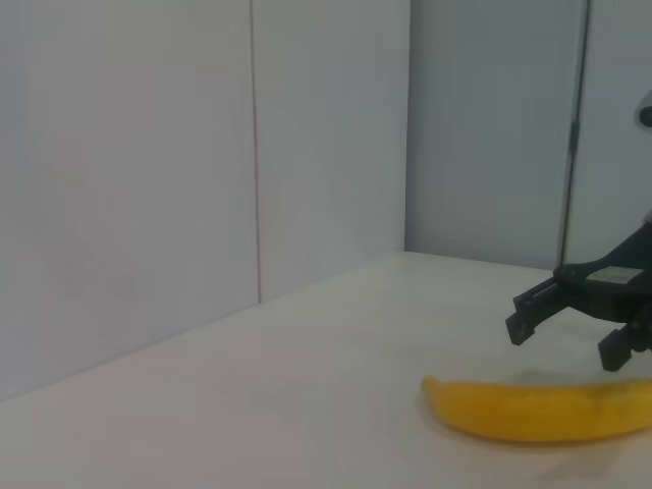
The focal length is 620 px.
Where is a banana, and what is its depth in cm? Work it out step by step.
Position in the image: (510, 413)
Opposite edges: (536, 441), (537, 386)
Span in pixels = √((537 - 536)² + (441 - 386)²) = 55 px
True span ≈ 3.7 cm
Distance from the camera = focal length × true span / span in pixels = 620 × 3.7 / 55 = 41.7 cm
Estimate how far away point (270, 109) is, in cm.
70.2
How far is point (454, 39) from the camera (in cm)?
93.4
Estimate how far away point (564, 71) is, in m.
0.855
